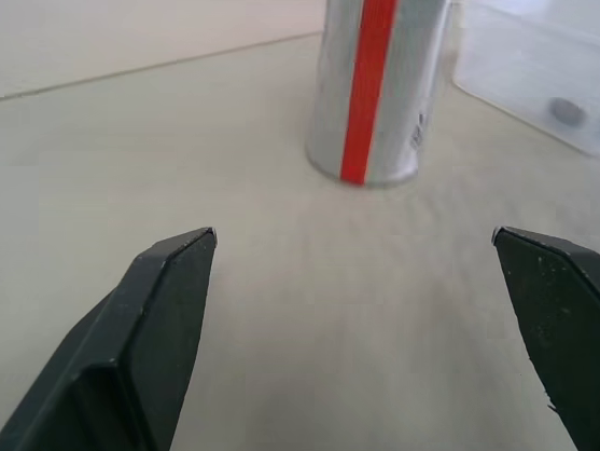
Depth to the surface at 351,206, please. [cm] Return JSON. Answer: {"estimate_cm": 18.0}
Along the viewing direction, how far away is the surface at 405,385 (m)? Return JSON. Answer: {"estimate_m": 0.120}
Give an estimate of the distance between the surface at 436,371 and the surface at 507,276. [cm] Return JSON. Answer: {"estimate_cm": 4.1}
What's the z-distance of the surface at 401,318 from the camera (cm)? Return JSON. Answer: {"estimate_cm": 13.7}
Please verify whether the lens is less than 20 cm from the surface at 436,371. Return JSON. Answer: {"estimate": true}
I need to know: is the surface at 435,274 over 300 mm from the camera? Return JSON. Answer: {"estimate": false}
